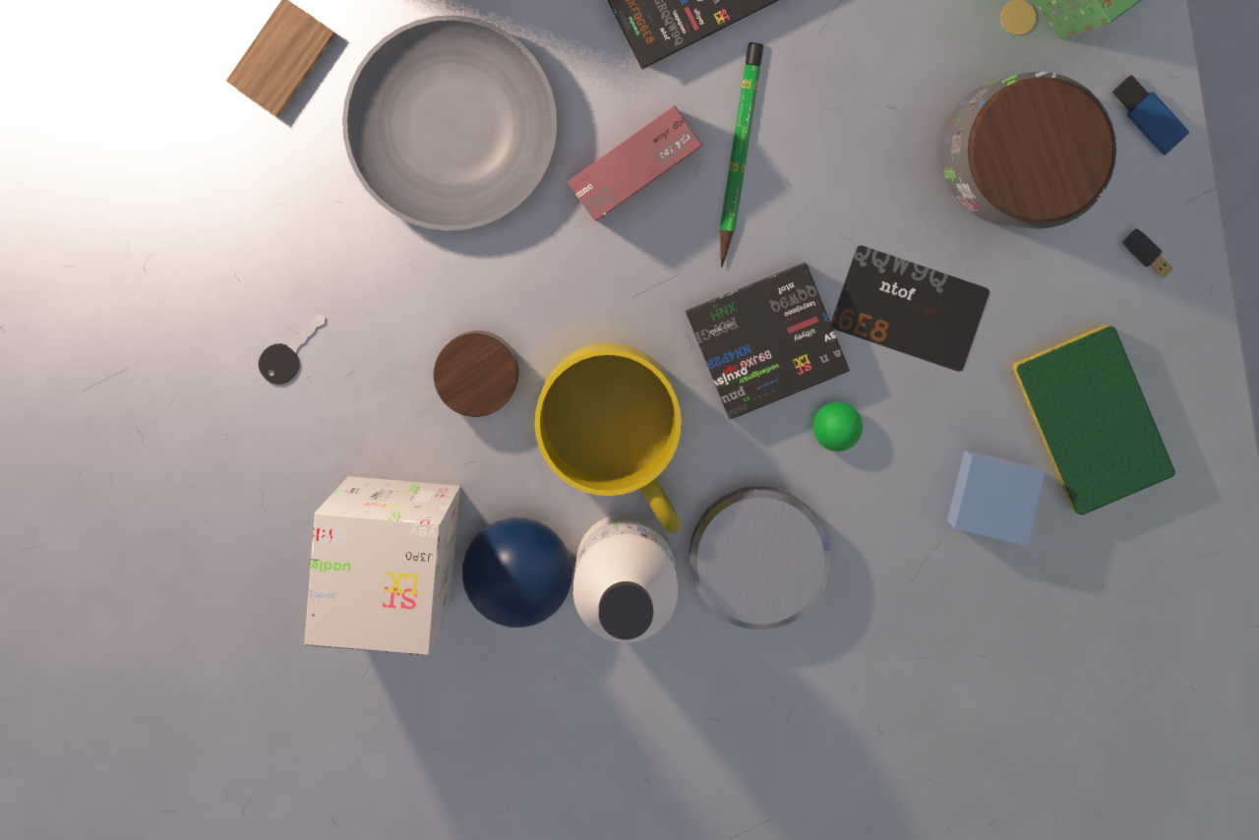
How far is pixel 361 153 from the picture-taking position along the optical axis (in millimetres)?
1931

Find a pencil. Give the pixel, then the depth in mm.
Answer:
(740,146), 1946 mm

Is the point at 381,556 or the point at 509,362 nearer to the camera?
the point at 381,556

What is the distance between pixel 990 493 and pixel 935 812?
0.21 metres

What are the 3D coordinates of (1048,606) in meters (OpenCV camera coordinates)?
(0.257, 0.115, 1.976)

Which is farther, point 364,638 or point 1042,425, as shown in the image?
point 1042,425

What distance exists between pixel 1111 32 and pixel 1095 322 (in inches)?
6.92

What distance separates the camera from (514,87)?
194.2 centimetres

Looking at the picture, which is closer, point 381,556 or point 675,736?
point 381,556

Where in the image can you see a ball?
[516, 571]

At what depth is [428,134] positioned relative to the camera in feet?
6.40

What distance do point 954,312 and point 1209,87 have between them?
39.58 inches

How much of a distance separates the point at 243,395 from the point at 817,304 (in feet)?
1.17

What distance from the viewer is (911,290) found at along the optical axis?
1.96m

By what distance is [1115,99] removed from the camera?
1954mm

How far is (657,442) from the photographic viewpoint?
1.96 m

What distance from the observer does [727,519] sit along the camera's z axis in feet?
6.35

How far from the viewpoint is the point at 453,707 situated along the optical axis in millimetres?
1980

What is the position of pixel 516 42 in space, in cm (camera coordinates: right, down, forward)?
(-6.7, -22.4, 191.3)
